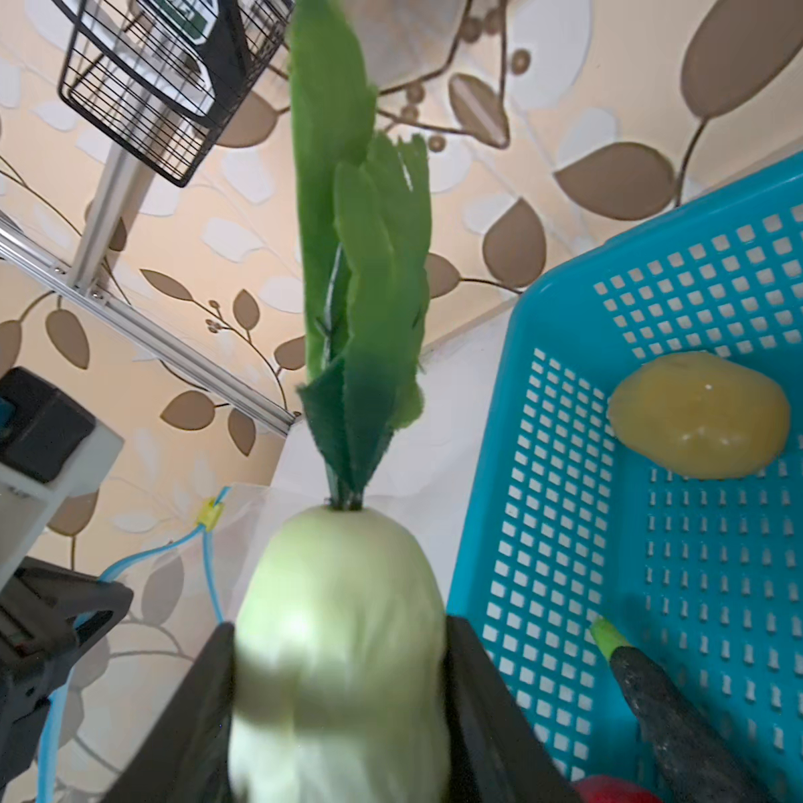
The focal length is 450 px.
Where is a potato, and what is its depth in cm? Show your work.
Position in the image: (700, 413)
Edge pixels: (677, 473), (722, 359)
Span in pixels = sqrt((722 - 677)^2 + (473 - 359)^2) = 123 px
Actual span ≈ 6.5 cm
Distance from the camera = focal length * actual span / span in pixels = 450 * 6.5 / 123 = 23.8 cm
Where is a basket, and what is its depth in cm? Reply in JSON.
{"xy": [785, 583], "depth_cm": 22.0}
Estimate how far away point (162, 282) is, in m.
0.690
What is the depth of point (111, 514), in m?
0.680
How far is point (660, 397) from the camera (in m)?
0.261
